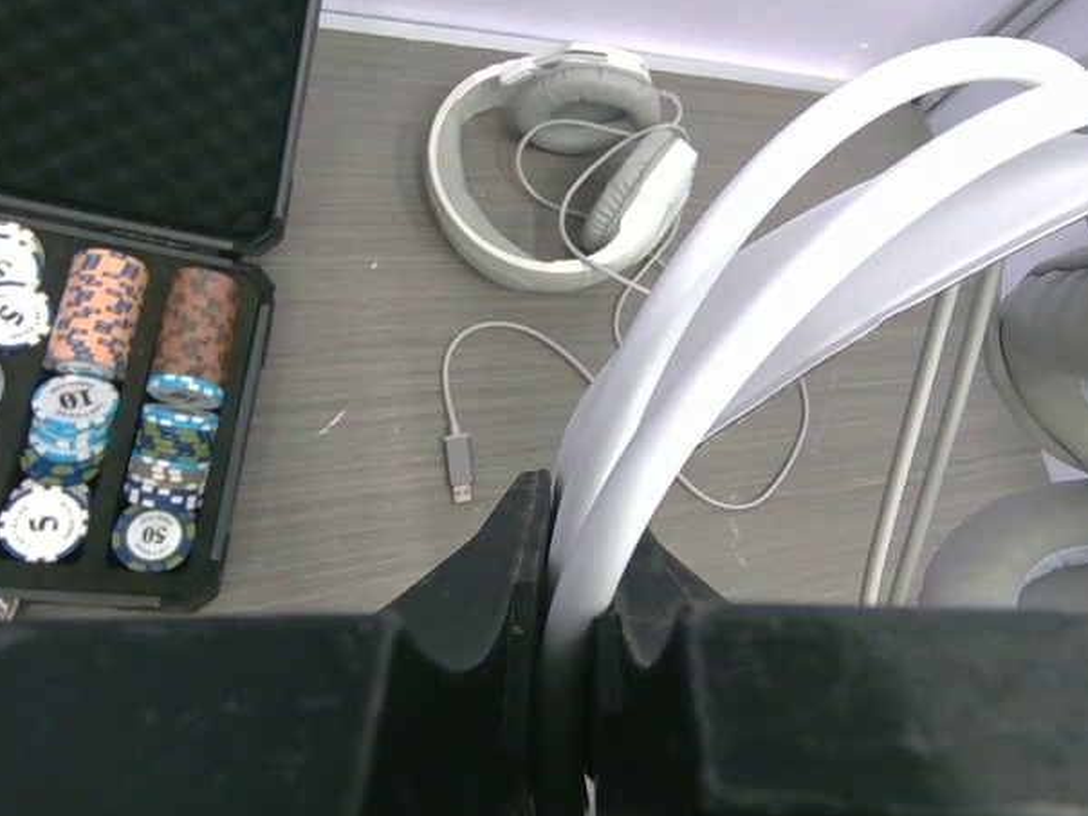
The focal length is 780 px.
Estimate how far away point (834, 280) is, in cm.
8.5
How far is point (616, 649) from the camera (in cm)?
7.8
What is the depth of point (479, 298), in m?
0.59
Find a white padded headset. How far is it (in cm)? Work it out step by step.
Pixel: (587, 83)
Edges: (504, 62), (610, 273)
Size in pixels = sqrt((610 - 504)^2 + (273 - 62)^2) = 236 px
True size ≈ 17.9 cm
Depth = focal length * true size / size in pixels = 780 * 17.9 / 236 = 59.2 cm
